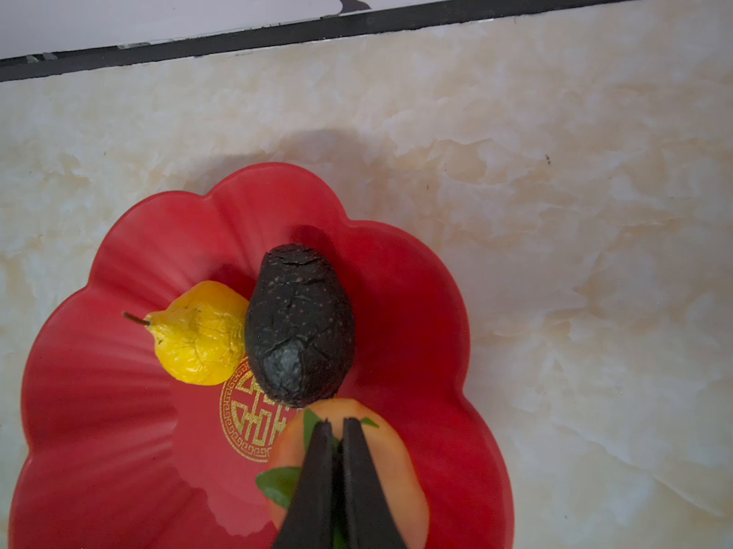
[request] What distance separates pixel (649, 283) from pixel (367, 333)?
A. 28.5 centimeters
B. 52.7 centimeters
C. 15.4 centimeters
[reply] C
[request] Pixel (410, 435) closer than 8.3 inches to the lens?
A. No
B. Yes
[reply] B
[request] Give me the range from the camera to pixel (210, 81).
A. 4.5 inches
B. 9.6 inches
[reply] B
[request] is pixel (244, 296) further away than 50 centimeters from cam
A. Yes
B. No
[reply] B
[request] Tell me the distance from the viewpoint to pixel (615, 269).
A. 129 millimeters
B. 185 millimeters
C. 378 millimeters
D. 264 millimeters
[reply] B
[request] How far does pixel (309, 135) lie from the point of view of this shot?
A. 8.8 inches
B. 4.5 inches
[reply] A
